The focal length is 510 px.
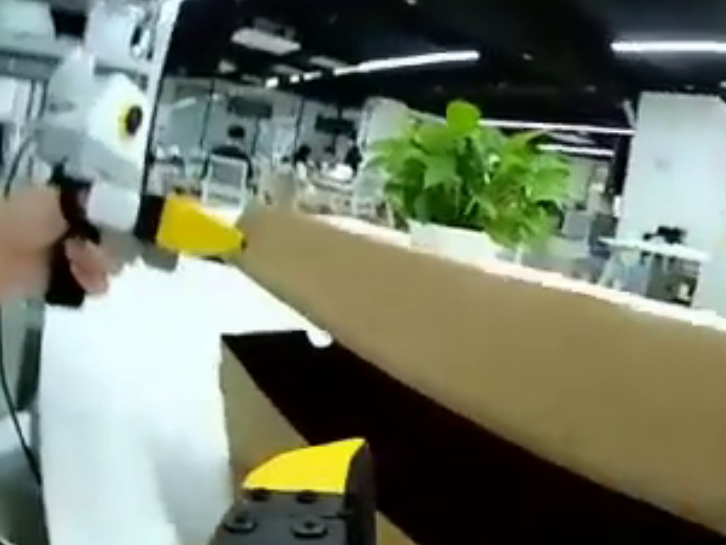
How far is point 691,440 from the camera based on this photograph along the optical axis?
0.255ft

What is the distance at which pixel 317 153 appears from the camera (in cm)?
550.3

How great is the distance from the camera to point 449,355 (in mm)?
136

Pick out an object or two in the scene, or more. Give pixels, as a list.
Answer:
- cardboard box [546,481]

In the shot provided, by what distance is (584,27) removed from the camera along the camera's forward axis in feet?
11.915

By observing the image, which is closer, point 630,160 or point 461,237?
point 461,237

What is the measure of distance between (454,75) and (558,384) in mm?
5524

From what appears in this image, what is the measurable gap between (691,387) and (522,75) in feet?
17.728

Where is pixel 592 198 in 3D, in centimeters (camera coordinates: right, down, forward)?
(231.8, -75.0, 475.1)

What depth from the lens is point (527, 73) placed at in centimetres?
478.1

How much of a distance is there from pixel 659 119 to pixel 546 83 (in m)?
1.265

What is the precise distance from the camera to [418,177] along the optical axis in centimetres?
83.6

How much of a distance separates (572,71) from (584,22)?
995 mm

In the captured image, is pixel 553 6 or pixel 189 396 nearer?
pixel 189 396

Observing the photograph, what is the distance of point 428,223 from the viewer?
2.740 feet

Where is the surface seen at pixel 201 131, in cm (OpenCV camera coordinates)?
(-201.0, -153.0, 564.9)

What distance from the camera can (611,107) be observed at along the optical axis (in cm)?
442.1

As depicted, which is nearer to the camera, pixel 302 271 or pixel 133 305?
pixel 302 271
